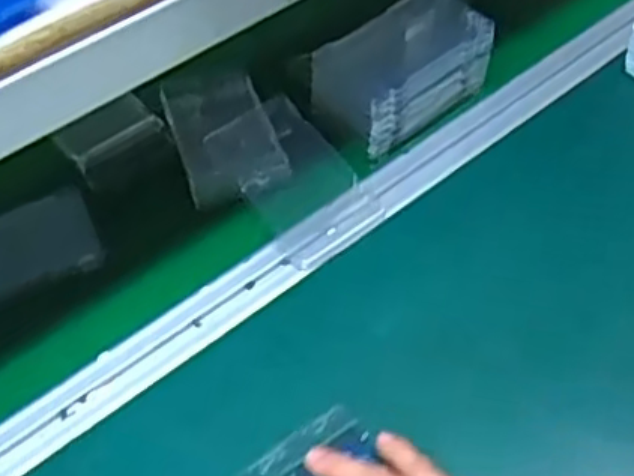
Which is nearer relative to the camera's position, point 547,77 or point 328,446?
point 328,446

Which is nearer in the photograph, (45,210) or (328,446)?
(328,446)

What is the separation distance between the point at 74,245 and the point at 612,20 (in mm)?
482

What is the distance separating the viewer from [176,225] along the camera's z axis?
0.66 metres

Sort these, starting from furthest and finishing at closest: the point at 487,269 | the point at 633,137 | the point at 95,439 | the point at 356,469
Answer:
the point at 633,137
the point at 487,269
the point at 95,439
the point at 356,469

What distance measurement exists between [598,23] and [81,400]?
514 mm

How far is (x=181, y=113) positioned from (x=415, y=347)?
0.29 m

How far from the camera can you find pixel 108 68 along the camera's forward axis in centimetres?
49.4

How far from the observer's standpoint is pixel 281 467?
0.50m

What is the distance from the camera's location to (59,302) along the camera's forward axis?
624 mm

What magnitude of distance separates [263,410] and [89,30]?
0.769 feet

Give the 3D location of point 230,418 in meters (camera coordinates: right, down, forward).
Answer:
(-0.050, 0.104, 0.524)

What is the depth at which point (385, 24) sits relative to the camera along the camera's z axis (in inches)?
25.69

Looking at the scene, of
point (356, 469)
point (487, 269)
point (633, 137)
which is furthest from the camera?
point (633, 137)

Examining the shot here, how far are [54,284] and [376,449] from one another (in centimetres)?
26.1

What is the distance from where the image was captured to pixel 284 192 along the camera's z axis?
63.3 centimetres

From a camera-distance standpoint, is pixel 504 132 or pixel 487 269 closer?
pixel 487 269

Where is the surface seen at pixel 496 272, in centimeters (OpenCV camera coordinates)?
(12.1, 2.3, 58.6)

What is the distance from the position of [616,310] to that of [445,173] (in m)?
0.16

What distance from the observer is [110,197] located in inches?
26.40

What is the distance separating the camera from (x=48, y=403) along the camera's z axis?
1.838 feet

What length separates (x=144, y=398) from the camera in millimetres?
550

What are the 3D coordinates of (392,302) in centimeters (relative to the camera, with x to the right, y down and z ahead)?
(4.9, 4.1, 56.3)
